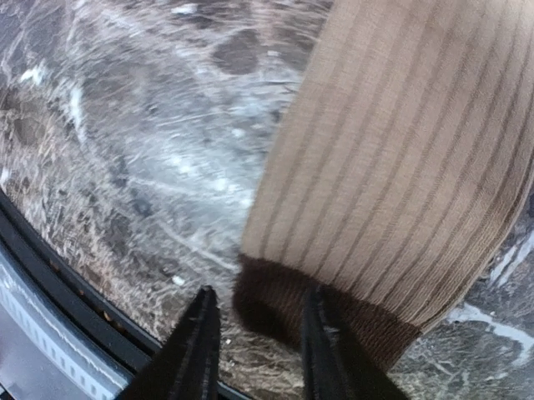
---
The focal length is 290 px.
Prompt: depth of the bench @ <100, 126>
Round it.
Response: 10cm

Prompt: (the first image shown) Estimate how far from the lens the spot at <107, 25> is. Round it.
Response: 9cm

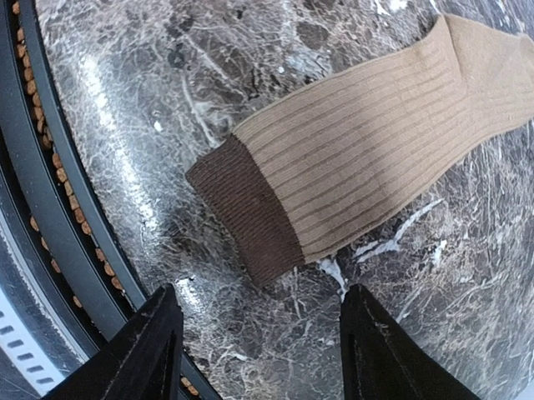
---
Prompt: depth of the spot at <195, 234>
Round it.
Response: 13cm

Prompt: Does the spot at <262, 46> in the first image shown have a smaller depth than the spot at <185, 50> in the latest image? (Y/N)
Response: Y

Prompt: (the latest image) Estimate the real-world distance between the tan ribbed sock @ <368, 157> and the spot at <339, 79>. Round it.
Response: 4cm

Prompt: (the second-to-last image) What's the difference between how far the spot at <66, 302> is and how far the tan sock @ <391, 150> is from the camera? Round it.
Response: 6cm

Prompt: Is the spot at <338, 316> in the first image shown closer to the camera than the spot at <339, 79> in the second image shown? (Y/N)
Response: Y

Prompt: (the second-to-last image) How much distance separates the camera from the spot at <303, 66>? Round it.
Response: 8cm

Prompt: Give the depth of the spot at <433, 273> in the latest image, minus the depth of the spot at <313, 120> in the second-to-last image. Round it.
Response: 8cm

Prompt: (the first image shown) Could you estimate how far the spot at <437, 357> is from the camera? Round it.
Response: 9cm

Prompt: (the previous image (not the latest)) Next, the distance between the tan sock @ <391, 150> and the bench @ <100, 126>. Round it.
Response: 11cm

